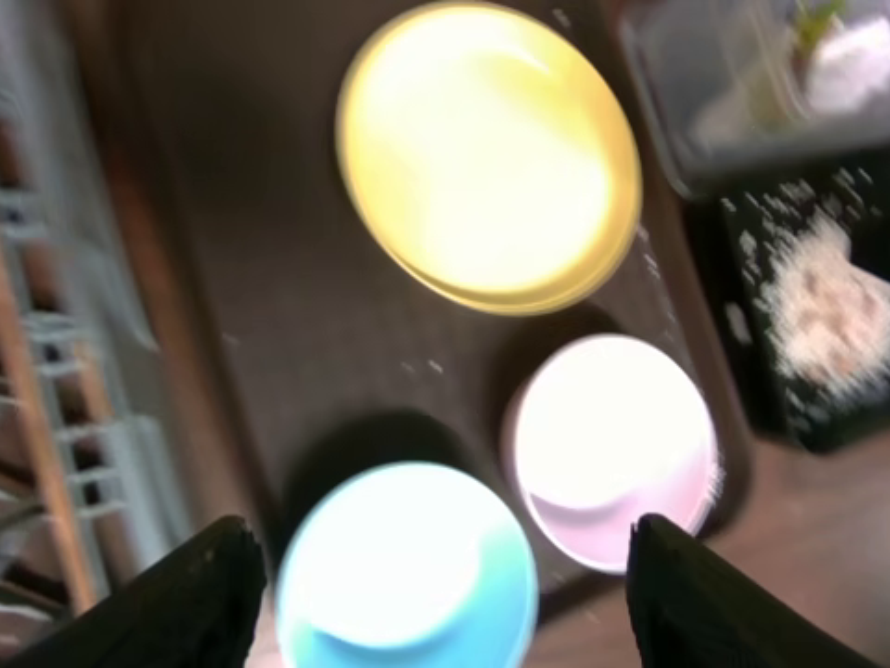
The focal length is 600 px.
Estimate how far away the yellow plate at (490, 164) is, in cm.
35.3
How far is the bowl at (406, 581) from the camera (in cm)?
28.2
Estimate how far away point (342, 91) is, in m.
0.338
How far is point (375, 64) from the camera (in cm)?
34.7
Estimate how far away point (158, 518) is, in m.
0.228
